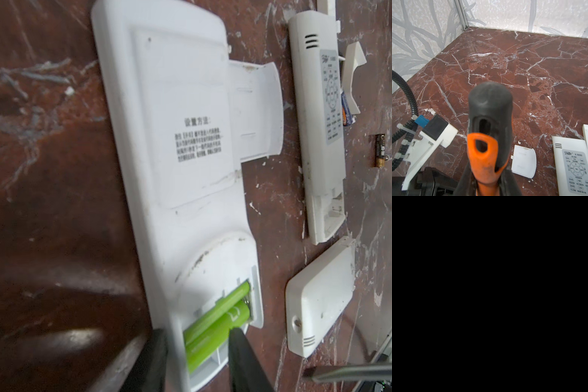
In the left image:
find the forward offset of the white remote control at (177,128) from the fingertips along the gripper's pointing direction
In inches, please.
1.1 inches forward.
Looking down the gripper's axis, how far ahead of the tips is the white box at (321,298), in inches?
Around 3.0 inches forward.
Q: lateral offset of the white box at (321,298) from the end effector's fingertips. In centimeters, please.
Estimate: 9.5 centimeters right.
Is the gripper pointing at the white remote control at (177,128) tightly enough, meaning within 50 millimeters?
no
